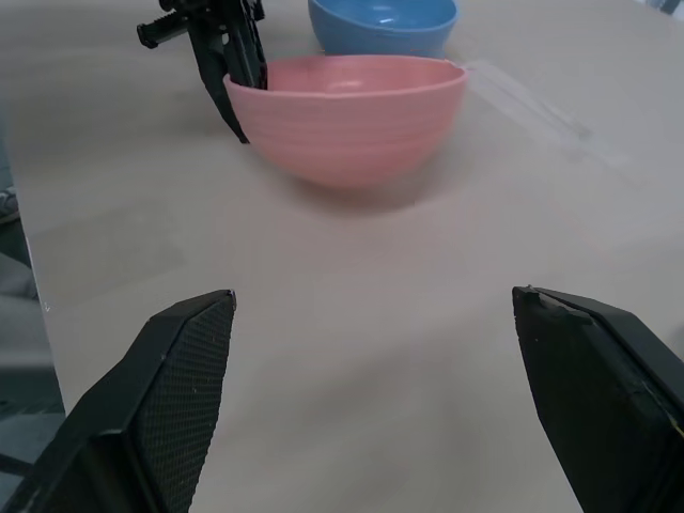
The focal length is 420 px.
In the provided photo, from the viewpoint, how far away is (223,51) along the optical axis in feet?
0.81

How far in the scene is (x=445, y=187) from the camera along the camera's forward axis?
0.986ft

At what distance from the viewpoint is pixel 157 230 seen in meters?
0.25

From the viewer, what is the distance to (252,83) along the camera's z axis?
0.25m

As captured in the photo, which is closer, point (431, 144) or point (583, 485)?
point (583, 485)

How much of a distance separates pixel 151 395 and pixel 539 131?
1.277 feet

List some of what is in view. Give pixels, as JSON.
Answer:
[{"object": "blue bowl", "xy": [383, 20]}, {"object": "pink bowl", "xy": [347, 107]}]

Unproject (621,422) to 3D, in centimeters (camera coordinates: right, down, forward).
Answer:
(4.2, 2.5, 6.2)

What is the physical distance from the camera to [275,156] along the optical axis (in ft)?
0.77

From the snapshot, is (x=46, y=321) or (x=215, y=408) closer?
(x=215, y=408)

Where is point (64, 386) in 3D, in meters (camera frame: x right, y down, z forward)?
(-0.121, 0.058, 0.186)

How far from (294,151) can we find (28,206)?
0.548ft

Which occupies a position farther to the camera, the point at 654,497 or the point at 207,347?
the point at 207,347

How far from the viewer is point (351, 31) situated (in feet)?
1.06

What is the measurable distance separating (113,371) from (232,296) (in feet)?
0.14

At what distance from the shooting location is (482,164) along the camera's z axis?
324 millimetres

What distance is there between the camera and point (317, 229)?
0.853 ft
